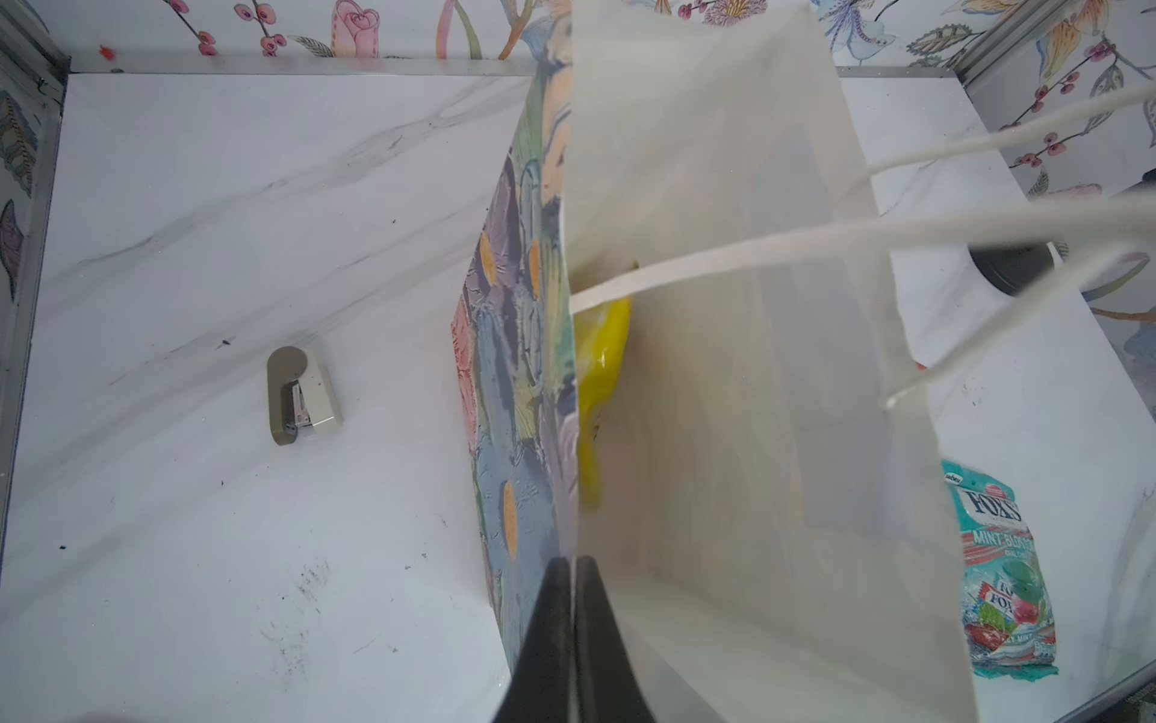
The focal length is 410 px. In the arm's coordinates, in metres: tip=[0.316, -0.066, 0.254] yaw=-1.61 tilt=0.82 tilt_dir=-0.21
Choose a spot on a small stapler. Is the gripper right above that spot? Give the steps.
Small stapler: pixel (300, 394)
Spot straight below the gripper: (512, 528)
Offset right in the picture ≈ -0.161 m
Offset up in the picture ≈ 0.091 m
Picture right, in the arm's axes = (cos(yaw), sin(yaw)) = (cos(-1.61), sin(-1.61)) = (-0.039, -0.999)
Picture up, in the arm's axes = (-sin(yaw), cos(yaw)) = (0.999, -0.039)
Move = offset right × picture right + offset up × picture up = -0.161 × (-0.039, -0.999) + 0.091 × (0.999, -0.039) = (0.097, 0.157) m
New position = tip + move = (0.316, -0.066) + (0.097, 0.157) = (0.413, 0.091) m
Distance to move = √(0.097² + 0.157²) = 0.185 m
Lined up (within 0.02 m)? 0.185 ≥ 0.02, so no
